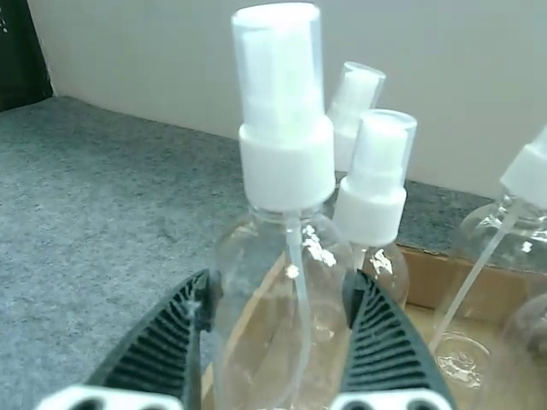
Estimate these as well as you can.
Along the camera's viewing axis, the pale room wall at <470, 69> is 12.7in out.
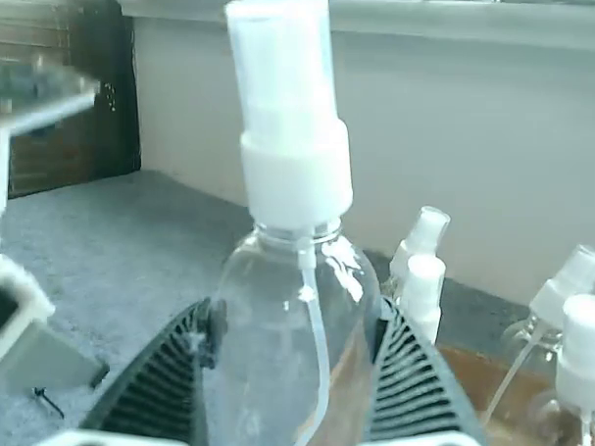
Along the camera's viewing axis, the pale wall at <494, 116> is 16.3in out.
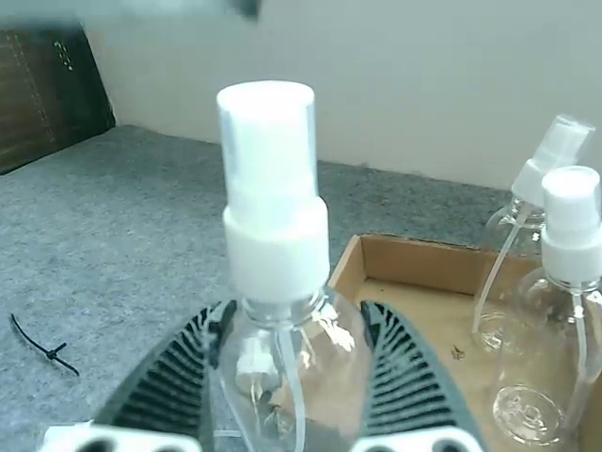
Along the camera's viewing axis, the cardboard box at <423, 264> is 12.1in out.
